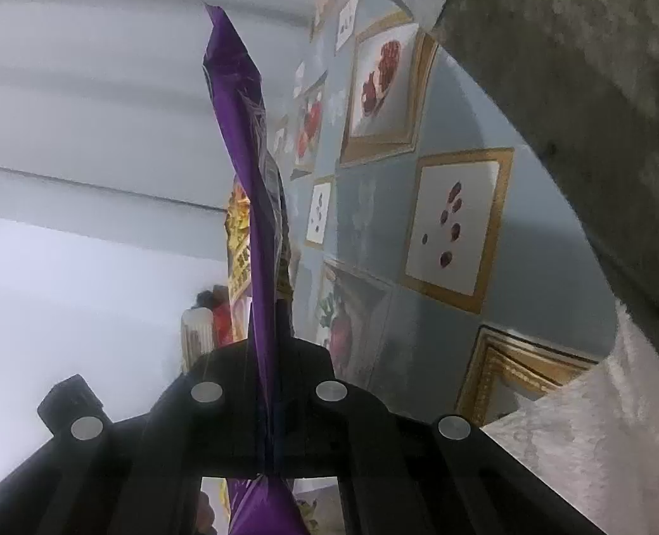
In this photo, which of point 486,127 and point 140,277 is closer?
point 486,127

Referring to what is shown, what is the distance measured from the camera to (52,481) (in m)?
0.049

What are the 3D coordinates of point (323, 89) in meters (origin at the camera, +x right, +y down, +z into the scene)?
(-0.002, -0.183, 0.375)

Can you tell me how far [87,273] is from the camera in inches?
56.14

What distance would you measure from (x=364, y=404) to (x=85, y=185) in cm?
177.4

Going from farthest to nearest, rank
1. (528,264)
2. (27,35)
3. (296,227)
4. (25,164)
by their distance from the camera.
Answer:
(25,164), (27,35), (296,227), (528,264)

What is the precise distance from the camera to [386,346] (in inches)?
7.75

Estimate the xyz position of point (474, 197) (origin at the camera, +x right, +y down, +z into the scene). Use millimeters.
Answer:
(59, -26, 147)

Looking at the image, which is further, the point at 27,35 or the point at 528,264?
the point at 27,35

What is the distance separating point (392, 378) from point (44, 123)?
5.475ft

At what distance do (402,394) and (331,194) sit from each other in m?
0.185

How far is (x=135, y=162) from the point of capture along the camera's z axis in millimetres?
1414

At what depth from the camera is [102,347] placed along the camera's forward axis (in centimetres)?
148.4

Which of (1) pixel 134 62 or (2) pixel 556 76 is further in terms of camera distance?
(1) pixel 134 62

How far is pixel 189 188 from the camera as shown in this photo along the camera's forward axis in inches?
61.34

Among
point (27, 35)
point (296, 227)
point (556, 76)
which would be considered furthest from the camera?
point (27, 35)

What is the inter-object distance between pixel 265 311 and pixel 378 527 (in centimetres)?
5.8

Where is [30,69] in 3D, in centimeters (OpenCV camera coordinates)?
(-109.2, -71.5, 98.7)

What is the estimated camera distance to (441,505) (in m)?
0.060

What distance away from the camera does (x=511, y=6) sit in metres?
0.665

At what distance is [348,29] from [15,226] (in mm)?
1710

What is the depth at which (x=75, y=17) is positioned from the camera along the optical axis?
873 mm

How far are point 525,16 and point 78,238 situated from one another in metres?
1.718
